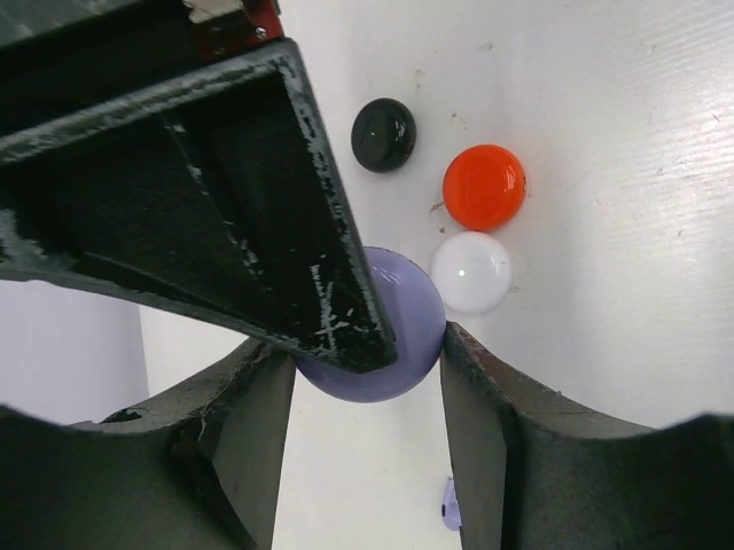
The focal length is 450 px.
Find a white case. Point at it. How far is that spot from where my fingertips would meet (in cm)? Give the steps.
Where the fingertips would meet: at (367, 334), depth ≈ 14.9 cm
White case: at (470, 272), depth ≈ 26.0 cm
Forward = object depth - fingertip depth = 26.0 - 14.9 = 11.1 cm
Right of the fingertips ≈ 5.9 cm
Down from the fingertips ≈ -2.2 cm
Straight-line distance = sqrt(forward^2 + right^2 + down^2) = sqrt(11.1^2 + 5.9^2 + (-2.2)^2) = 12.8 cm
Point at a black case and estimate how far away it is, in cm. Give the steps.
Position in the image: (383, 135)
Edge pixels: (384, 99), (384, 172)
Apparent size = 172 - 99 = 73 px
Actual size ≈ 4.8 cm
Distance = focal length * actual size / apparent size = 450 * 4.8 / 73 = 29.6 cm
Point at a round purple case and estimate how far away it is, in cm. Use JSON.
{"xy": [403, 344], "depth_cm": 12.8}
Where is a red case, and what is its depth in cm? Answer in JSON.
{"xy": [484, 186], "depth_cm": 25.4}
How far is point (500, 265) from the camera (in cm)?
25.3
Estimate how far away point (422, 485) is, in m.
0.32
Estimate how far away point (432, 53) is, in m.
0.29
